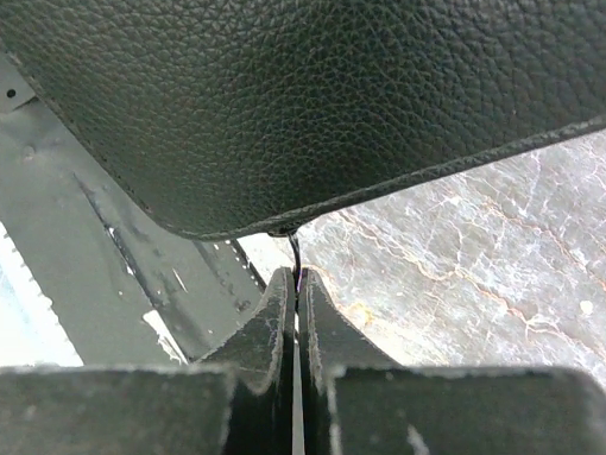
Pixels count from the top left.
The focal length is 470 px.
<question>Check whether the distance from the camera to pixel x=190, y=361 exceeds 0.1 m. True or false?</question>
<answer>true</answer>
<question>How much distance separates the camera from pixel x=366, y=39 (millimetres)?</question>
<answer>78 mm</answer>
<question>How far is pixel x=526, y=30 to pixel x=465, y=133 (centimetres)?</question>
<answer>2 cm</answer>
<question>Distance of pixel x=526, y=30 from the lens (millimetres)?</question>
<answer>73 mm</answer>
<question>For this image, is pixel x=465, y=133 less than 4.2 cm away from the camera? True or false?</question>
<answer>false</answer>
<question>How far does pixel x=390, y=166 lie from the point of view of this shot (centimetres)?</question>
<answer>9 cm</answer>
